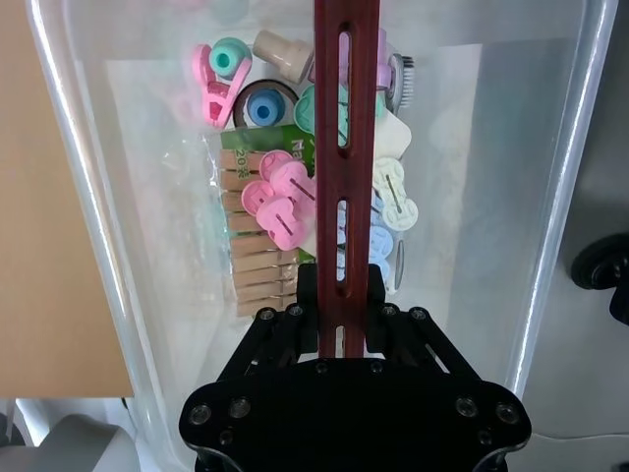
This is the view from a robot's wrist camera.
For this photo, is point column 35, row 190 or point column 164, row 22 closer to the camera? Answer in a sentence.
It looks like point column 164, row 22 is nearer.

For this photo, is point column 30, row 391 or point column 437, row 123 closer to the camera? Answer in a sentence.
It looks like point column 437, row 123 is nearer.

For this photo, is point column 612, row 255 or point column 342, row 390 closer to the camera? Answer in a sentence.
It looks like point column 342, row 390 is nearer.

